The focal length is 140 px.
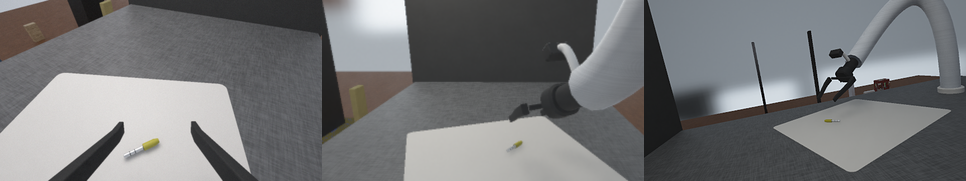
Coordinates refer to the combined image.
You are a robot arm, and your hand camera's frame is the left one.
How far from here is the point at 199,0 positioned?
1.931 ft

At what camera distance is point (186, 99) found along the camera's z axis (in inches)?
11.23

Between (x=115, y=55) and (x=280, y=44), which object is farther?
(x=280, y=44)

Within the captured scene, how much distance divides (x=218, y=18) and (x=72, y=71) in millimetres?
575

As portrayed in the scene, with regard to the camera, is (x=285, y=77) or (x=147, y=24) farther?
(x=147, y=24)

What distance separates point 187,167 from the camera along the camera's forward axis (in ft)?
0.650

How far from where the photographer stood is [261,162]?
202 mm

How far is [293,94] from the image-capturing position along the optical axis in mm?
293

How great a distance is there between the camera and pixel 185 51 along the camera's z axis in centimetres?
41.3

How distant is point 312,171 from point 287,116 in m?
0.089

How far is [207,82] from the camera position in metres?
0.320

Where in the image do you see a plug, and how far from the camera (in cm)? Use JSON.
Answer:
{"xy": [143, 147], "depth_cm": 21.0}

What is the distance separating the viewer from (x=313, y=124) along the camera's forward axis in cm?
24.3

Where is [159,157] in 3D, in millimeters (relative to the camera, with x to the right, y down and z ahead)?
(-2, 98, 208)

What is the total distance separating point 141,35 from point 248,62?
337 mm

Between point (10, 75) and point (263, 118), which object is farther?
point (10, 75)

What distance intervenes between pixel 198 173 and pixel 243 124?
0.384 feet

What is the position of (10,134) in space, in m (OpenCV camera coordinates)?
(-0.248, 0.073, 0.235)
